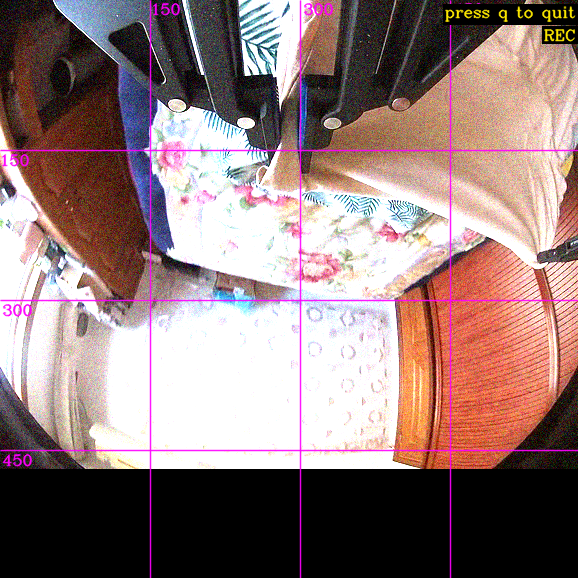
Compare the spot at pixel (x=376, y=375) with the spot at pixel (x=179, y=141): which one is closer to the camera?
spot at pixel (x=179, y=141)

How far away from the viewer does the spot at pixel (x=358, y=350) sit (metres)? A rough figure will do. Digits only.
1.7

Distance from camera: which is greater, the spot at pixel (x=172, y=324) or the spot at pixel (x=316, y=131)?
spot at pixel (x=172, y=324)

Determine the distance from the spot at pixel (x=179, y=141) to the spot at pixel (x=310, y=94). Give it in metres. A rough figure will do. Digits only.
0.6

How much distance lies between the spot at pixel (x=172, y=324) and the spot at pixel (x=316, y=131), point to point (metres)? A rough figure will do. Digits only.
1.8

